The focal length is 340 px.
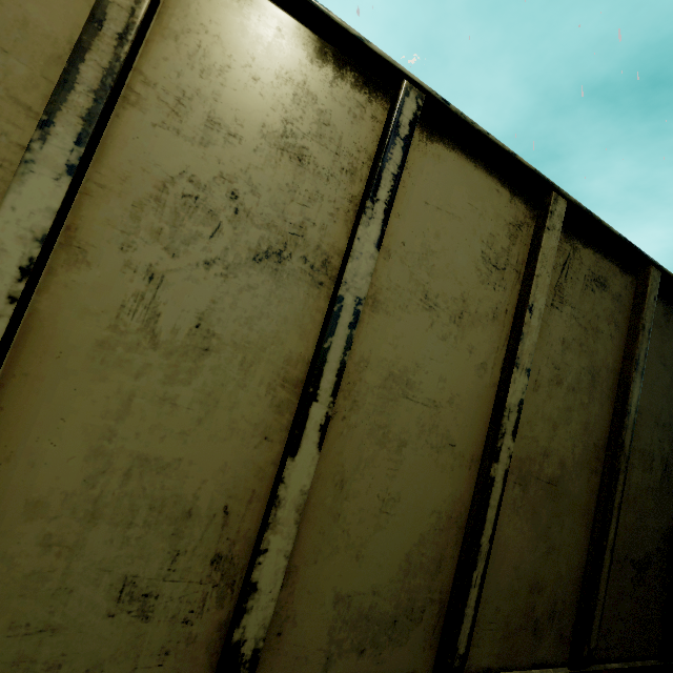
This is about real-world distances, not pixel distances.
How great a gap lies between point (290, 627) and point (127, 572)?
0.74 metres

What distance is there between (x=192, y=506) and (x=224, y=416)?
1.18ft

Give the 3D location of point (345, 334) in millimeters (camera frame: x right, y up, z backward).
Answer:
(40, 7, -1503)

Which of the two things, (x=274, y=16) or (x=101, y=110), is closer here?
(x=101, y=110)

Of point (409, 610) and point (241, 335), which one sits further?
point (409, 610)

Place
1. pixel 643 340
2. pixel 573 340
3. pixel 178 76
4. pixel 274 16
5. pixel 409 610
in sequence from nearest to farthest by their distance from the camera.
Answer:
1. pixel 178 76
2. pixel 274 16
3. pixel 409 610
4. pixel 573 340
5. pixel 643 340

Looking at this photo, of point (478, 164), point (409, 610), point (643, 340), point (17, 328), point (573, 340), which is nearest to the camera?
point (17, 328)

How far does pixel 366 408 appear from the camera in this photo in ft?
5.35

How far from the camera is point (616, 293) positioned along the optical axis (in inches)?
96.6

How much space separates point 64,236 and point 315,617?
73.3 inches

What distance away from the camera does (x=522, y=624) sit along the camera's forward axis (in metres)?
2.04

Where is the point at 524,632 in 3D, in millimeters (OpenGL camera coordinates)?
(1139, -1795, -2041)

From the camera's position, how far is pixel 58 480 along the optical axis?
3.79 ft

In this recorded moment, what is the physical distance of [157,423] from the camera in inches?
50.3

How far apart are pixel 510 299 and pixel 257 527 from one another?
183 centimetres

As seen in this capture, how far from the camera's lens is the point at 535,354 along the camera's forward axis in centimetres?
211

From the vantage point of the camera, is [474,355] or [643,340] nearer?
[474,355]

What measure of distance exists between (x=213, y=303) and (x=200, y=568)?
41.4 inches

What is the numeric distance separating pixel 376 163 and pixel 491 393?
4.60 ft

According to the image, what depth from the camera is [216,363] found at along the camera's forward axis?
1.36 meters

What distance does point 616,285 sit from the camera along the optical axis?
2.46 meters

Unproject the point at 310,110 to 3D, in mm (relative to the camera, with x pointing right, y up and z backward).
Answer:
(-117, 1028, -1533)

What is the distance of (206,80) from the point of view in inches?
53.5
